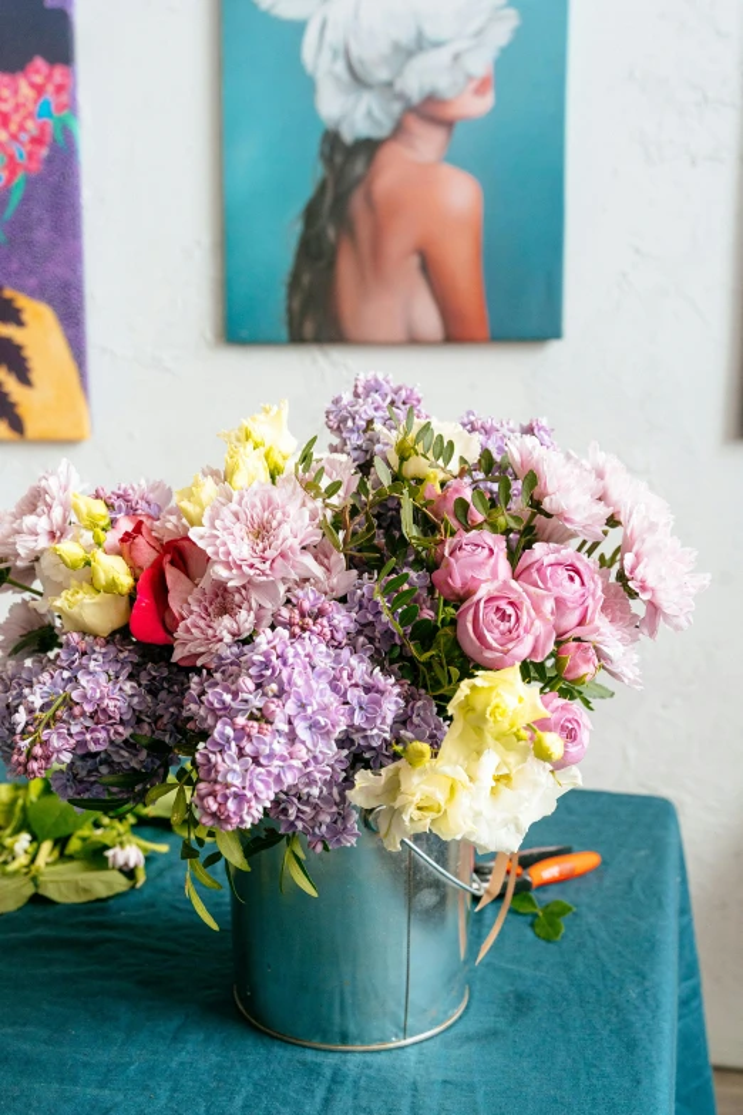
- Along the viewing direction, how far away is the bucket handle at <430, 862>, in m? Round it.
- Approximately 1.12 meters.
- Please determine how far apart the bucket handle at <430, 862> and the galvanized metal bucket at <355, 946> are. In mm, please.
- Around 97 millimeters.
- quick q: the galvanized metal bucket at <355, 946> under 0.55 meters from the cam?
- No
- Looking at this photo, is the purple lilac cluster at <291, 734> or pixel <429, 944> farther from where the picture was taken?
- Pixel <429, 944> is farther.
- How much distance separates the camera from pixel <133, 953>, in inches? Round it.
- Somewhere near 52 inches.
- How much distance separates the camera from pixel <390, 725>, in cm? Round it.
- Looks like 108 centimeters.
